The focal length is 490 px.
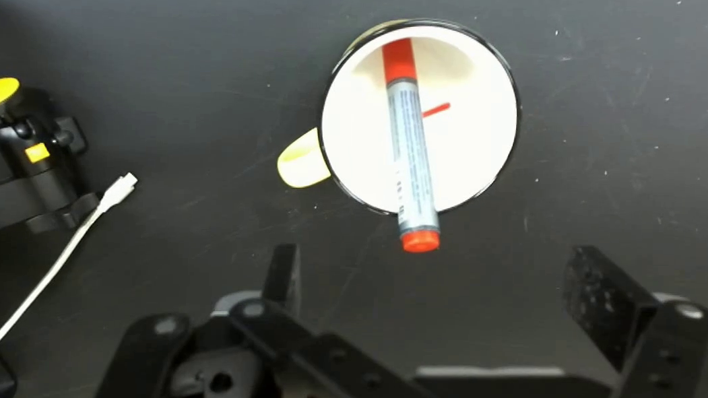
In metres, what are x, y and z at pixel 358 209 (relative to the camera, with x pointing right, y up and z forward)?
(0.003, -0.007, 0.349)

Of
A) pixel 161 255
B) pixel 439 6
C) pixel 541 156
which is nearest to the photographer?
pixel 439 6

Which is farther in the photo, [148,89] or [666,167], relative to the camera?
[666,167]

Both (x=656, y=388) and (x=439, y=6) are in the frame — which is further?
(x=439, y=6)

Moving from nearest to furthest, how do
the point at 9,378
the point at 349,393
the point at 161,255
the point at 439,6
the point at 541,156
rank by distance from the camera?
the point at 349,393 → the point at 439,6 → the point at 541,156 → the point at 161,255 → the point at 9,378

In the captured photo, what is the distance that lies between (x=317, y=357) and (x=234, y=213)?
271 millimetres

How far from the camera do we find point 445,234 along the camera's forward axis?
0.359 metres

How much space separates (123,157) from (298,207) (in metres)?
0.123

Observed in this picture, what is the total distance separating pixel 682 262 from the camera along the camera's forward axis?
1.218ft

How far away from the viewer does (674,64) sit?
0.313 metres

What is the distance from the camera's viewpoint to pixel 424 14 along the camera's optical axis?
0.978 ft

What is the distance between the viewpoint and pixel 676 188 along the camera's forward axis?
346mm

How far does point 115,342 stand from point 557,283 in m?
0.351

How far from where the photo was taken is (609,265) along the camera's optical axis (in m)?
0.140

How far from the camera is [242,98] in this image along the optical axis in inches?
12.46

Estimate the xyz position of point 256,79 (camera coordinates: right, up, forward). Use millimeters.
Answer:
(-61, 76, 312)

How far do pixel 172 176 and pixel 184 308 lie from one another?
111mm

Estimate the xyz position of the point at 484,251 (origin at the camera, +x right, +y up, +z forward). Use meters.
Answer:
(0.095, -0.039, 0.365)

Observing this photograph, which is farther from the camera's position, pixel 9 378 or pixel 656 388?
pixel 9 378

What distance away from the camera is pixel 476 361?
407mm

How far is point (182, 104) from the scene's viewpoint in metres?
0.317

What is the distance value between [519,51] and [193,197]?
0.770 ft

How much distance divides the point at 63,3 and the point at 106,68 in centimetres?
4.2
